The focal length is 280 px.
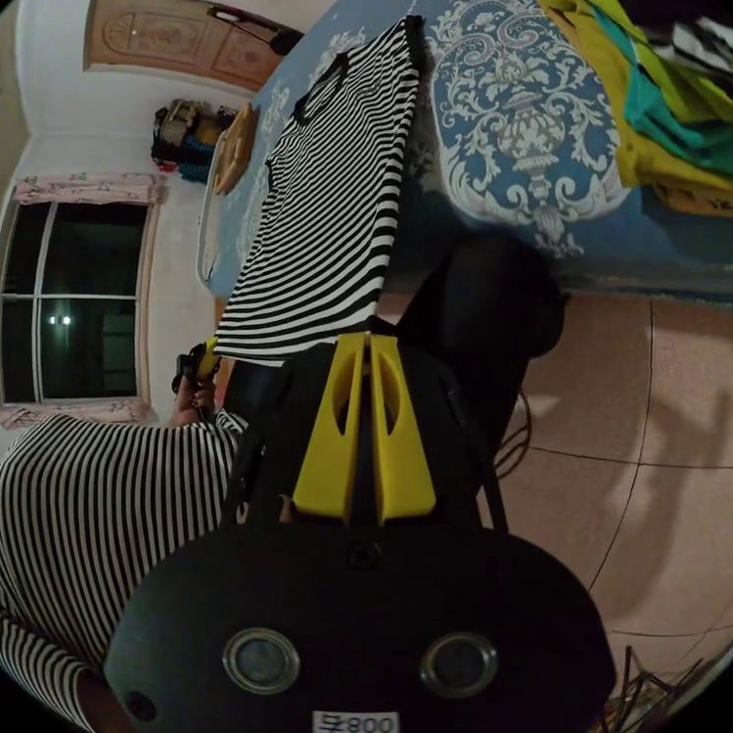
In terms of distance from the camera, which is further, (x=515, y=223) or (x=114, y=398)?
(x=114, y=398)

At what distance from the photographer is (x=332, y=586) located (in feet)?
0.140

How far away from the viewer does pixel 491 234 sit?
0.256m

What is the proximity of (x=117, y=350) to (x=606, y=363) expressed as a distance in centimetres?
452.0

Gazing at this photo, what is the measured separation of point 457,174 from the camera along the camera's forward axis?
9.86 inches

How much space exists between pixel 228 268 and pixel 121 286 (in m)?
3.196

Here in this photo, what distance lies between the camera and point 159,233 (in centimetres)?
262.9

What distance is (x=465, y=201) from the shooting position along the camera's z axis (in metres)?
0.251

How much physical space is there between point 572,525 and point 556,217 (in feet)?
2.705

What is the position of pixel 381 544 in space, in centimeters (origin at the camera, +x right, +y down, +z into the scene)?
(0.3, 3.7, 5.0)

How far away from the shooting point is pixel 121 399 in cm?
260.4

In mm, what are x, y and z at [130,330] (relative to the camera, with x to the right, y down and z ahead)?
(-3135, -425, 2835)

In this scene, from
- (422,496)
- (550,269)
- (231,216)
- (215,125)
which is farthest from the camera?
(215,125)

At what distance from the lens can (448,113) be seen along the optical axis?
0.247 meters

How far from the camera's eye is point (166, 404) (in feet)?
9.736

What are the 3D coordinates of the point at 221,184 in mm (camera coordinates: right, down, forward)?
(-687, -850, 1017)

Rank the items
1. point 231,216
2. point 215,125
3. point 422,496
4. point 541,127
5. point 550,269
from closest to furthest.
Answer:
point 422,496, point 541,127, point 550,269, point 231,216, point 215,125

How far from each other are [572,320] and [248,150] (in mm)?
1338

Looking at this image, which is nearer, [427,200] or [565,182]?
[565,182]

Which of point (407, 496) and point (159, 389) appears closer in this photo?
point (407, 496)

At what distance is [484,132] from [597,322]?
0.602m

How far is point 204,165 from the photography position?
242.3 centimetres

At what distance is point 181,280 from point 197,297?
0.991ft
